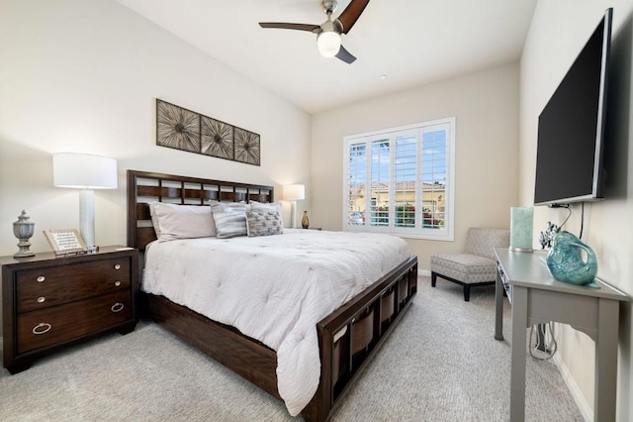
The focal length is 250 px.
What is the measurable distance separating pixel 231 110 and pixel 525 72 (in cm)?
378

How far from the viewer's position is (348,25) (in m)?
2.22

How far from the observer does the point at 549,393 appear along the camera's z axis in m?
1.49

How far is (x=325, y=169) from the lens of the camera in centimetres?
512

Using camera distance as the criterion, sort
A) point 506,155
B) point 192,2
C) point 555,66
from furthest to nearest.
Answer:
point 506,155 > point 192,2 > point 555,66

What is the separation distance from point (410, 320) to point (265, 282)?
1.72 m

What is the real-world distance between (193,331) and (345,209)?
3.47 metres

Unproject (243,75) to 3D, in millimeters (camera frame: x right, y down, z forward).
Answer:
(-1101, -2044, 3785)

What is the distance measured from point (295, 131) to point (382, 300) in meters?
3.82

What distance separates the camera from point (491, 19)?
265 centimetres

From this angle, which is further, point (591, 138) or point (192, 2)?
point (192, 2)

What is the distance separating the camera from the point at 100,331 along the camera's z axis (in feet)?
6.60

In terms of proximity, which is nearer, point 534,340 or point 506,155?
point 534,340

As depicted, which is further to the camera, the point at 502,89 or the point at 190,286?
the point at 502,89

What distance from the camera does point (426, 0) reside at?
7.84 feet

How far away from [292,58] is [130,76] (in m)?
1.89

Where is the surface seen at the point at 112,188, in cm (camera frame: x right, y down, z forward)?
(-198, -22, 242)

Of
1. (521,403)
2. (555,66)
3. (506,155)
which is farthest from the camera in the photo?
(506,155)

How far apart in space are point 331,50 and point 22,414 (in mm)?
3111

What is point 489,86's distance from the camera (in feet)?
11.7

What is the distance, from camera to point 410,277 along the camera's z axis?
2.73 metres

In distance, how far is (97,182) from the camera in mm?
2037

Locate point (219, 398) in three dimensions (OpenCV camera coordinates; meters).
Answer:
(-0.56, 1.09, 1.45)
